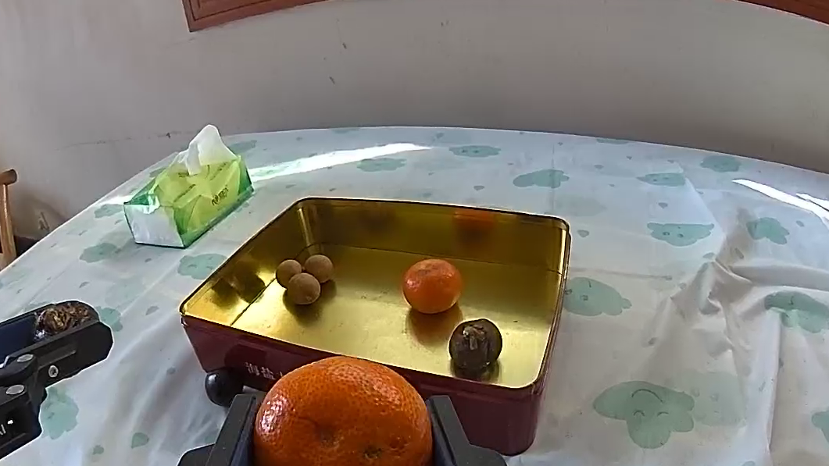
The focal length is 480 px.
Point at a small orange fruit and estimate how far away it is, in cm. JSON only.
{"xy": [433, 281], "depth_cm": 32.8}
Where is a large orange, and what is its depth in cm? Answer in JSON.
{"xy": [342, 429], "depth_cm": 9.7}
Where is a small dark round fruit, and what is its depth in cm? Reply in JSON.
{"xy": [477, 341], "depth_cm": 28.4}
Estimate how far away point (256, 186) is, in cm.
61.0
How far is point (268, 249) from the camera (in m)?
0.401
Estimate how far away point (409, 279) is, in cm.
33.9
